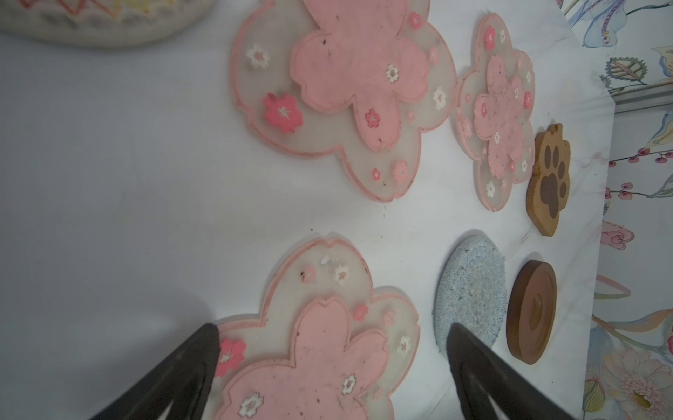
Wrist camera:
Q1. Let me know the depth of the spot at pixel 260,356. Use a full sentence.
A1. From the viewpoint of this photo, the spot at pixel 260,356 is 11 cm away.

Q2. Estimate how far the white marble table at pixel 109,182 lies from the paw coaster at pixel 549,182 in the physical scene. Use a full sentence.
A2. Taking depth into account, the paw coaster at pixel 549,182 and the white marble table at pixel 109,182 are 39 cm apart.

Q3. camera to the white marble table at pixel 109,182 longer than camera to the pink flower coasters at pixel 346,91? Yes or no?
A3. No.

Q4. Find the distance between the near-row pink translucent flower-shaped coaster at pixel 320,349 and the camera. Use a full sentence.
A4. The distance between the lens and the near-row pink translucent flower-shaped coaster at pixel 320,349 is 13 cm.

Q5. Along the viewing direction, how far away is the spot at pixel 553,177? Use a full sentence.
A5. Along the camera's viewing axis, the spot at pixel 553,177 is 29 cm out.

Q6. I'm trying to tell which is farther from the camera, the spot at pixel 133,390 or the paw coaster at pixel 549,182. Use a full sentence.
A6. Of the spot at pixel 133,390 and the paw coaster at pixel 549,182, the one sitting further away is the paw coaster at pixel 549,182.

